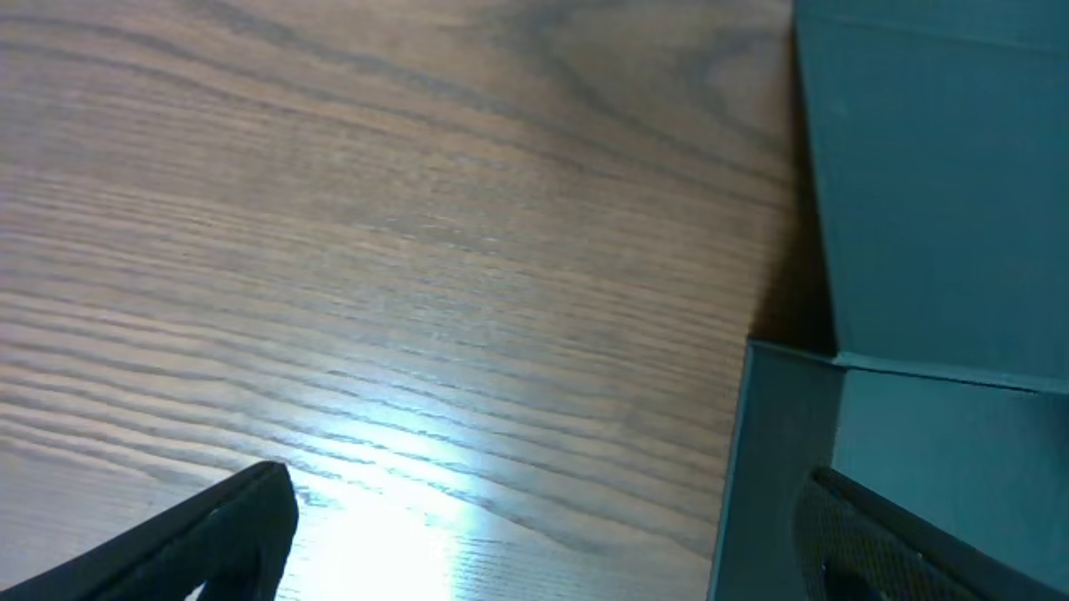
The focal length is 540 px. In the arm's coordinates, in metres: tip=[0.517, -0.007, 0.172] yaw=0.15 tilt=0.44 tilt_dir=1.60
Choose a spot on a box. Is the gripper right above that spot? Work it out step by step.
Box: pixel (936, 167)
Going straight down, the gripper lands at: (516, 360)
Gap right in the image ≈ 0.181 m
Gap up in the image ≈ 0.091 m
Image right, in the arm's axes = (cos(yaw), sin(yaw)) = (cos(0.15), sin(0.15)) = (0.989, 0.149)
Image up, in the arm's axes = (-sin(yaw), cos(yaw)) = (-0.149, 0.989)
Move = gap right × image right + gap up × image up = 0.181 × (0.989, 0.149) + 0.091 × (-0.149, 0.989) = (0.165, 0.117) m
Goal = tip + move = (0.517, -0.007) + (0.165, 0.117) = (0.682, 0.110) m
Length of the move = √(0.165² + 0.117²) = 0.202 m
Lined up (within 0.02 m)? 0.202 ≥ 0.02, so no
